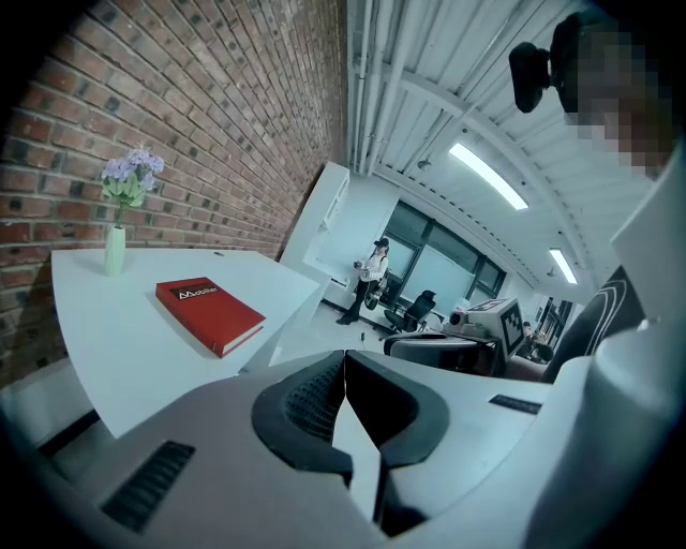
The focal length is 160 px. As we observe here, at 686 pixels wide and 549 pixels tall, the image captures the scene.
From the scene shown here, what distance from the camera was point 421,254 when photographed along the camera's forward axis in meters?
3.375

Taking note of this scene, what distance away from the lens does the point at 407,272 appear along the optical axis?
3.410 metres

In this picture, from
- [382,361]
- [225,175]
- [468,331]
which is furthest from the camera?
[225,175]

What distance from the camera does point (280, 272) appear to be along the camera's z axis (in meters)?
1.066

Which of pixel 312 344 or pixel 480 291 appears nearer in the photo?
pixel 312 344

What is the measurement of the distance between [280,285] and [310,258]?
140.1 cm

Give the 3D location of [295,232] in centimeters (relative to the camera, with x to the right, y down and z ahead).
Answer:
(-55.1, -45.1, 179.1)

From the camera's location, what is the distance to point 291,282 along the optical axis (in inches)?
38.83

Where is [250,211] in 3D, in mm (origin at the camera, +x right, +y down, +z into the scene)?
(-655, -421, 1014)

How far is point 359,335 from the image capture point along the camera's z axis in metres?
2.556

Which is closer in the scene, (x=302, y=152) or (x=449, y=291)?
(x=302, y=152)

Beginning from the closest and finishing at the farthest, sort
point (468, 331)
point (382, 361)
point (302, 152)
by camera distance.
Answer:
point (382, 361) → point (468, 331) → point (302, 152)

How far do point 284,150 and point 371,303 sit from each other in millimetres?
2345

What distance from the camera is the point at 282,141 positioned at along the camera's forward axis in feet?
2.935

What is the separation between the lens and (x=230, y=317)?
34.4cm

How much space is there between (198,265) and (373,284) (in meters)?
2.299

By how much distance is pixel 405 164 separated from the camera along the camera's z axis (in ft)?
8.286

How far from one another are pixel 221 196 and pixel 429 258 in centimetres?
372.3

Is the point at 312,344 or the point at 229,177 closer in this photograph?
the point at 229,177

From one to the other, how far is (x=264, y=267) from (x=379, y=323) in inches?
106.30

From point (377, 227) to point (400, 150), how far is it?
1431 millimetres

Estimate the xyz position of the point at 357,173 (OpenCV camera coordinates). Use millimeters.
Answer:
(275, -1905, 2851)

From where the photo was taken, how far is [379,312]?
3.116 metres
